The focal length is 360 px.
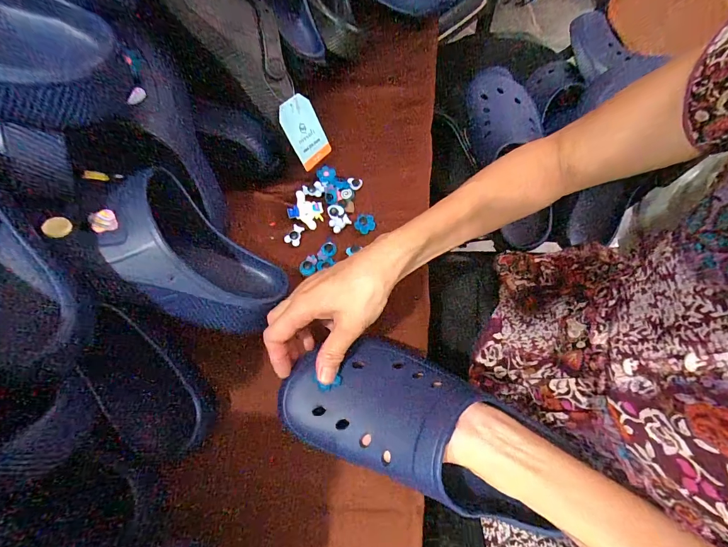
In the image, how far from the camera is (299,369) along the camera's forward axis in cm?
33.5

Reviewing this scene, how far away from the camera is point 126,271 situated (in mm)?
316

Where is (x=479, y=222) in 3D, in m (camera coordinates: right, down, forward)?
(0.107, -0.047, 0.335)

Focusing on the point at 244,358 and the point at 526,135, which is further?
the point at 526,135

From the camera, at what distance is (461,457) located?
286 millimetres

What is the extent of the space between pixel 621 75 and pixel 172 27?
2.211 ft

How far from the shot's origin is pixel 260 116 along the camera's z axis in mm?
428

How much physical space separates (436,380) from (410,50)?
54.8cm

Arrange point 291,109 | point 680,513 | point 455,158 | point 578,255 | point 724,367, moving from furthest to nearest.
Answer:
point 455,158
point 578,255
point 291,109
point 680,513
point 724,367

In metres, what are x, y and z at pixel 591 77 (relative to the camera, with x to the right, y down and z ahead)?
(0.396, -0.341, 0.633)

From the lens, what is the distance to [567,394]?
1.206ft

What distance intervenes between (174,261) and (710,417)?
0.40 metres

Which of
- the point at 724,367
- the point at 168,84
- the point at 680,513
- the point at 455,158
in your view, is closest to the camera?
the point at 724,367

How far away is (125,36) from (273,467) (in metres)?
0.44

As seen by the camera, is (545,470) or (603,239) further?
(603,239)

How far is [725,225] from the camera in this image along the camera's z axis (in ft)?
0.75

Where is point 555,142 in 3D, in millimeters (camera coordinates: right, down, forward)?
(185, -126, 350)

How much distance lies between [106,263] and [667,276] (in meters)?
0.45

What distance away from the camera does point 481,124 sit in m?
0.63

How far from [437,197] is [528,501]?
542 mm

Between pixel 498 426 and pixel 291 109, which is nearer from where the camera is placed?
pixel 498 426

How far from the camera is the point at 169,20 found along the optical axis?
354 millimetres

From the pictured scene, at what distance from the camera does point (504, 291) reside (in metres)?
0.48
